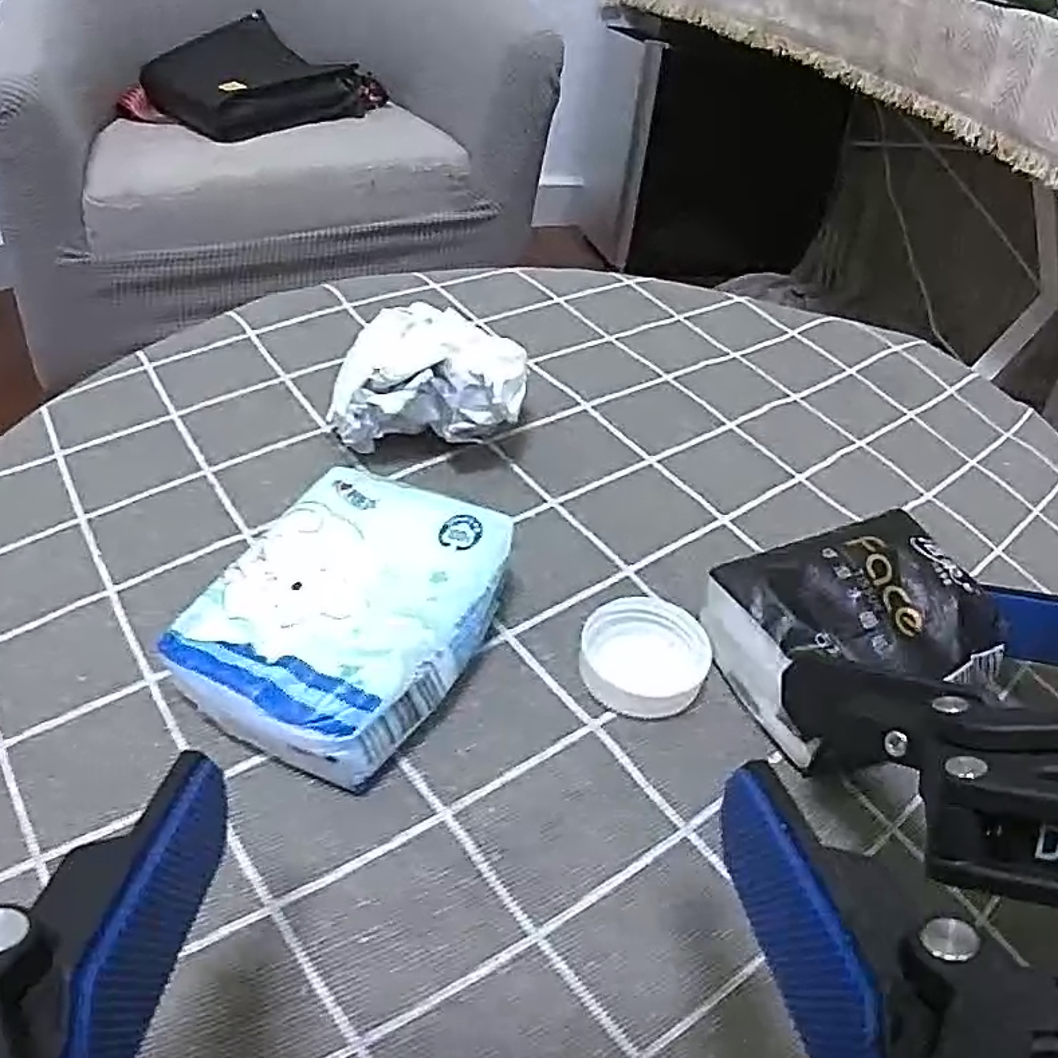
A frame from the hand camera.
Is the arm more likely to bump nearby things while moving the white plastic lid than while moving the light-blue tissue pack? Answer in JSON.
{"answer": "no"}

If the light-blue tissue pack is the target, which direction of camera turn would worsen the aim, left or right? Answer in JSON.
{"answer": "right"}

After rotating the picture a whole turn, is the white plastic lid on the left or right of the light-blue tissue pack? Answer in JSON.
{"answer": "right"}

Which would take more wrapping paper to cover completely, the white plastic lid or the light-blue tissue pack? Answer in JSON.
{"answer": "the light-blue tissue pack"}

